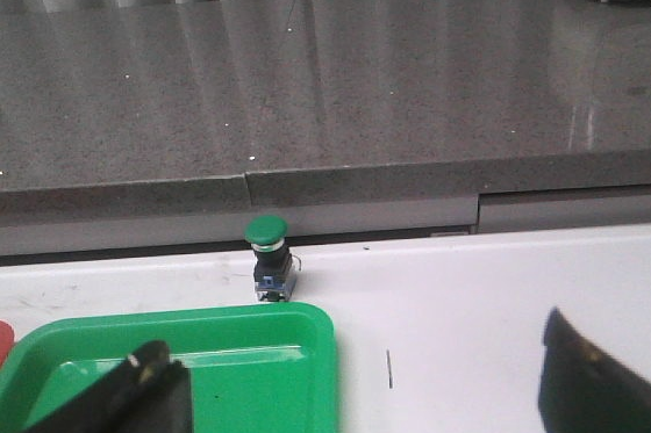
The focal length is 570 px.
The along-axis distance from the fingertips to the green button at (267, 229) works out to 0.364 metres.
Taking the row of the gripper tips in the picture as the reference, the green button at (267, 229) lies above it.
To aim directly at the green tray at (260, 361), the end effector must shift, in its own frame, down.
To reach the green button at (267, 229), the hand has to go left.
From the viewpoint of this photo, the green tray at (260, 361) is 0.467 metres away.
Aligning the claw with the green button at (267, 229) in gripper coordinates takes 0.076 metres left and 0.110 metres down.
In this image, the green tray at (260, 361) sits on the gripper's left.
